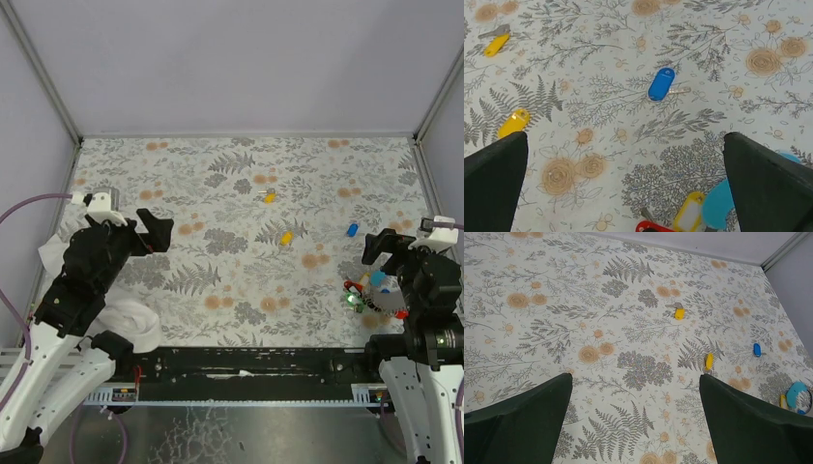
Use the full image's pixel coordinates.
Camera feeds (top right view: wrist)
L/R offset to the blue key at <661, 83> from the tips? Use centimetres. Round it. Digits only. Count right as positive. 4
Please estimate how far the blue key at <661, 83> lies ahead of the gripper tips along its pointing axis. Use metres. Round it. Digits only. 0.20
